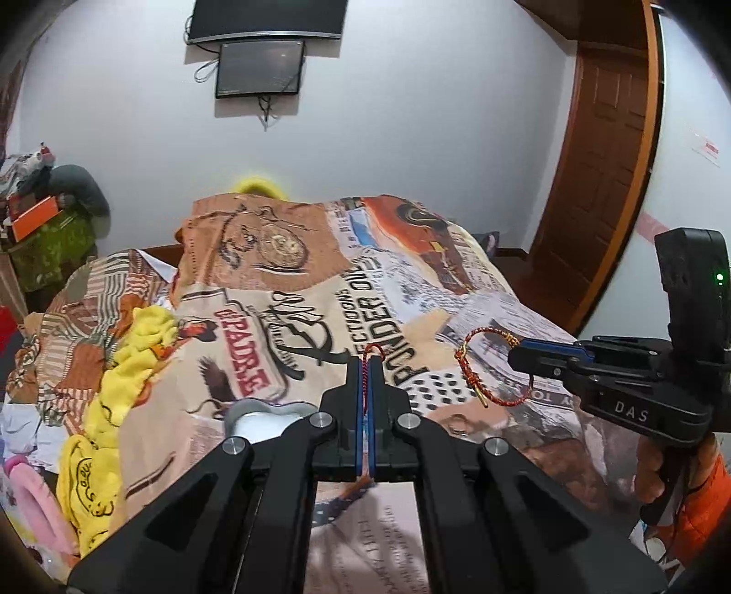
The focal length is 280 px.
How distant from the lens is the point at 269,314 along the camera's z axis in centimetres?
43.4

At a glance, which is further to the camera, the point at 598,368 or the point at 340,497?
the point at 340,497

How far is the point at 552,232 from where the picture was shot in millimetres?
1818

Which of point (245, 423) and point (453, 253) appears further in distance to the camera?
point (453, 253)

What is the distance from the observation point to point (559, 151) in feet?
5.19

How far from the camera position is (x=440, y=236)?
766 millimetres

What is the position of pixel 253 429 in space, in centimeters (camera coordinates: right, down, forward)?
(-10.9, 13.1, 23.4)

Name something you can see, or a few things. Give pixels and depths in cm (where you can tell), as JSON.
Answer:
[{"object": "wooden door", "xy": [603, 174]}, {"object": "ring", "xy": [457, 430]}, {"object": "thin red cord bracelet", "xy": [365, 379]}, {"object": "wall screen", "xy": [261, 69], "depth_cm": 88.2}]

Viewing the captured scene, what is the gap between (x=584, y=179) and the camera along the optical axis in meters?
1.43

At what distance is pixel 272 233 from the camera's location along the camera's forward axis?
0.63 metres

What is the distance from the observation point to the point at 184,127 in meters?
0.97

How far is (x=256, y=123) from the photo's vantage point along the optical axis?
1.10m

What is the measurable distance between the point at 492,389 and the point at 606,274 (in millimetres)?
1144

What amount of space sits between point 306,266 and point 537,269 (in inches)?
82.19

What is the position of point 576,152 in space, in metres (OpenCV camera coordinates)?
(1.547, -1.047, 1.433)

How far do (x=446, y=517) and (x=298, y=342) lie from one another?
0.32m

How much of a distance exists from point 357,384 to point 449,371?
0.23 metres

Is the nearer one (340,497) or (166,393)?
(340,497)
